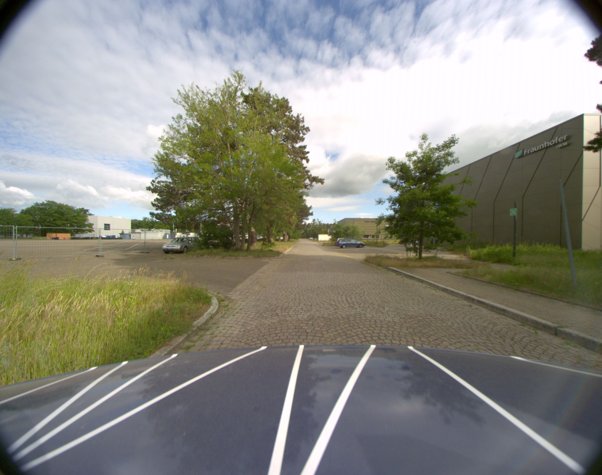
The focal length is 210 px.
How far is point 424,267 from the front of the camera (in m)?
10.4

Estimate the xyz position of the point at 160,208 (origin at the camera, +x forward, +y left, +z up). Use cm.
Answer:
(2120, 1418, 311)

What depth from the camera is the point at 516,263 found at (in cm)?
1159

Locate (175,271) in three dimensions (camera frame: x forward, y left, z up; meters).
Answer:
(9.82, 5.88, -1.47)

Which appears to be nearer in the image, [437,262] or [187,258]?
[437,262]

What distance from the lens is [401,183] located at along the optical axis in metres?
13.3

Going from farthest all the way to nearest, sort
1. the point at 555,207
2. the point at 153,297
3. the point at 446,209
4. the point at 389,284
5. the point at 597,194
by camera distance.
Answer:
1. the point at 555,207
2. the point at 597,194
3. the point at 446,209
4. the point at 389,284
5. the point at 153,297

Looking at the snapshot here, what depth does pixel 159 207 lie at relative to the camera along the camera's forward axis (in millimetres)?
22670

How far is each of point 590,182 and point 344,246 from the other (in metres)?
23.4

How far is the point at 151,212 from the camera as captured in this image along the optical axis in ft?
68.9

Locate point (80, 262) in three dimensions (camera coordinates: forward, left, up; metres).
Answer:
(12.79, 13.42, -1.34)

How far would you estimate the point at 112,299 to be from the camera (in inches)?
174

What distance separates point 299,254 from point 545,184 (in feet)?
68.8

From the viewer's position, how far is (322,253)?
21.8 metres

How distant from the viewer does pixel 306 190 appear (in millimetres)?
19148

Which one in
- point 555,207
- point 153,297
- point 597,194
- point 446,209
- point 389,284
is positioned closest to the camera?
point 153,297

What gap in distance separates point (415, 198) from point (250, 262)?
10264mm

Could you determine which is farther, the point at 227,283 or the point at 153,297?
the point at 227,283

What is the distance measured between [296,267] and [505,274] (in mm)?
8708

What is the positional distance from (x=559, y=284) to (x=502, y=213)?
65.9 feet

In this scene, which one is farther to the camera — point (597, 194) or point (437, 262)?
point (597, 194)

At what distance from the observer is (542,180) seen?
56.0ft

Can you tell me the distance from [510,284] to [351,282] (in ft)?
15.4
